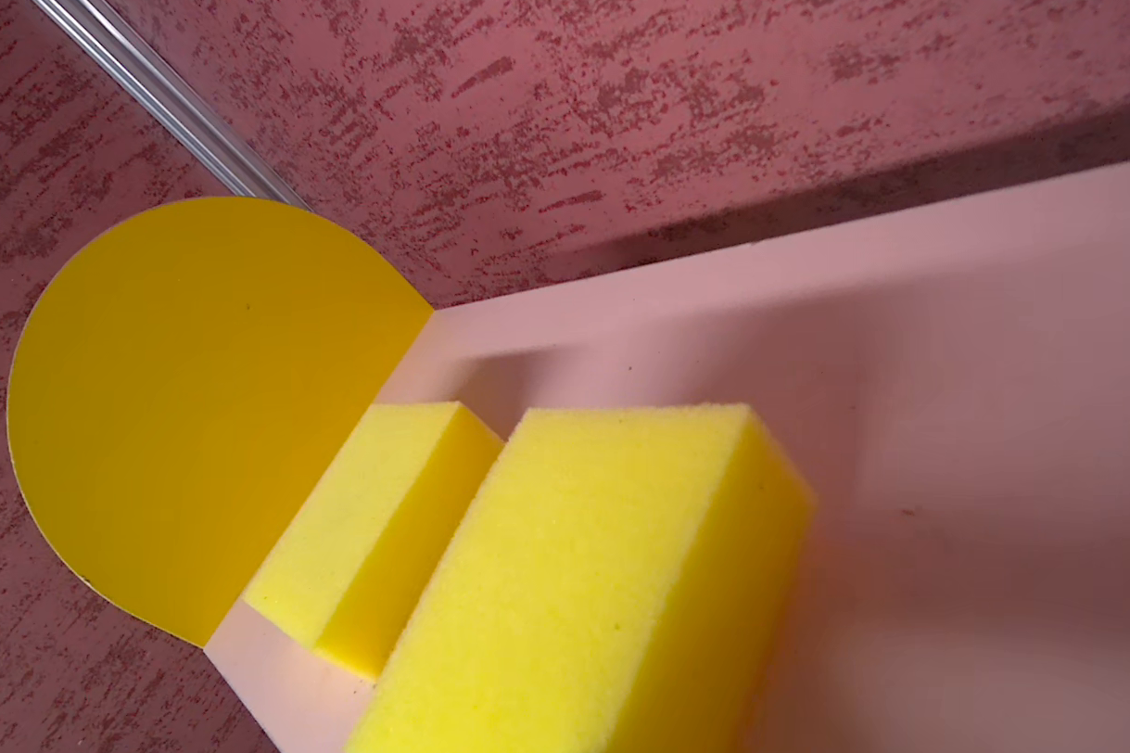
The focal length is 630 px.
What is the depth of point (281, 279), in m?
0.309
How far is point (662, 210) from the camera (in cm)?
38.1
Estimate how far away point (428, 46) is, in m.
0.372
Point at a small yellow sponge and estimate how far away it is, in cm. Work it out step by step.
Location: (338, 581)
Edges: (305, 645), (435, 405)
Size in pixels = √((435 - 305)² + (645 - 405)²) = 273 px
True size ≈ 8.4 cm
Depth = focal length · true size / size in pixels = 630 · 8.4 / 273 = 19.4 cm
